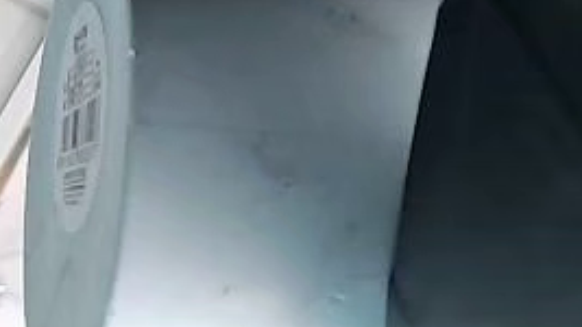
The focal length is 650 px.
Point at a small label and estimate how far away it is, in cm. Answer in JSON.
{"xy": [81, 105], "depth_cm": 8.2}
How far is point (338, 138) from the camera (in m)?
0.071
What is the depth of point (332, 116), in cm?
7.2
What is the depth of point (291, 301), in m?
0.070
